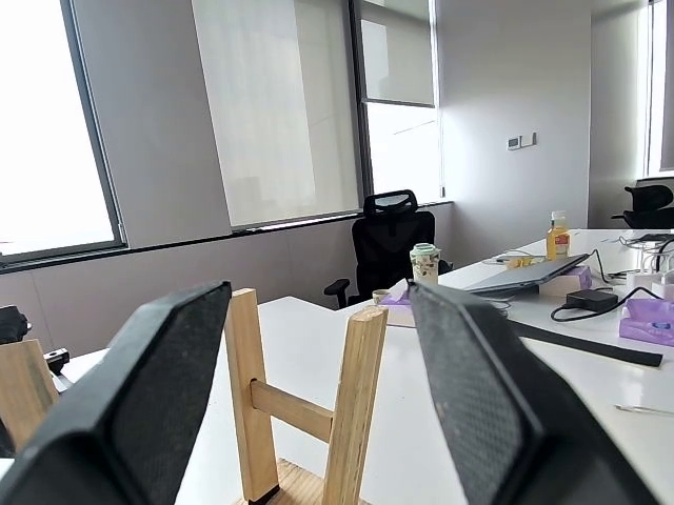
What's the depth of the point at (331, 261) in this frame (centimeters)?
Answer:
It's 195.7 centimeters away.
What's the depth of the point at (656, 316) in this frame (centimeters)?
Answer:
It's 58.0 centimeters away.
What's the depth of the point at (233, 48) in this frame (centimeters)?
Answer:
It's 172.9 centimeters away.
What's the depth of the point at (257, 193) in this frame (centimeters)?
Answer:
It's 185.5 centimeters away.
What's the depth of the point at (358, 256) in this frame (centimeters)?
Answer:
It's 193.5 centimeters away.
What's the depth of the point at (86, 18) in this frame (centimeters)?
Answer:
It's 127.1 centimeters away.
